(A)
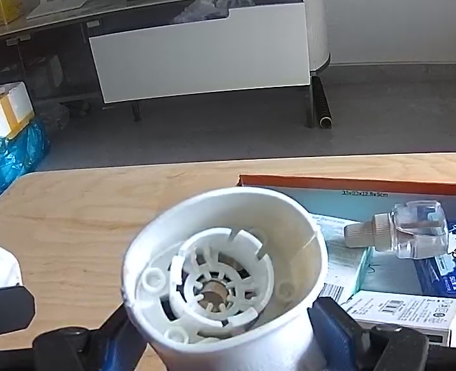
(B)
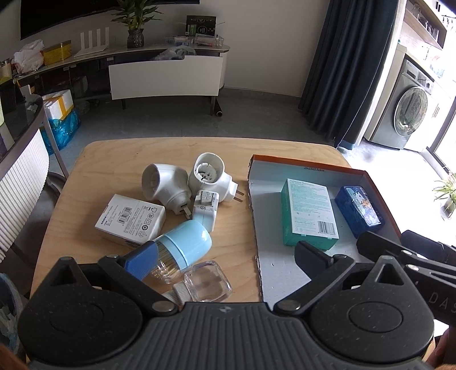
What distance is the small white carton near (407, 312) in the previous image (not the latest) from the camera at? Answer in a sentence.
The depth is 25.2 centimetres.
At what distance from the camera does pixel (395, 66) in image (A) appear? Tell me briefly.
155.2 centimetres or so.
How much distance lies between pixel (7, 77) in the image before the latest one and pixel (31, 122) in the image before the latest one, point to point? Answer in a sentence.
It comes to 19.6 centimetres.
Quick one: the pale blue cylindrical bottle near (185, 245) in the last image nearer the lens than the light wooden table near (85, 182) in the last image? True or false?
True
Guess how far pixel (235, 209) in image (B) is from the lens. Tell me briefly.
Approximately 29.1 centimetres.
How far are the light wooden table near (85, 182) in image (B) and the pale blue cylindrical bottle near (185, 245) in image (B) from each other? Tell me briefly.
Looks like 21.6 centimetres.
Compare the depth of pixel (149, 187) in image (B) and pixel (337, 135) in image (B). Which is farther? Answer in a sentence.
The more distant is pixel (337, 135) in image (B).
